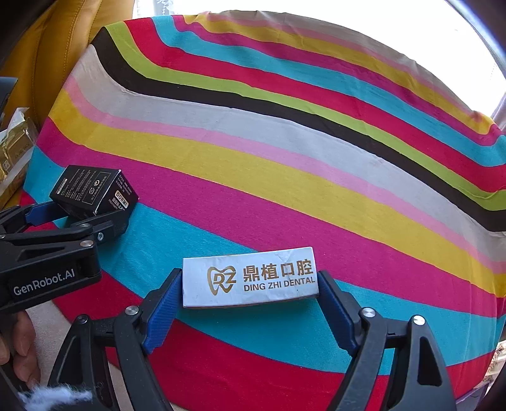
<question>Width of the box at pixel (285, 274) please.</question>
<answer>1.1in</answer>
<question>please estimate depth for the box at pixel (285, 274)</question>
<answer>4.1in</answer>
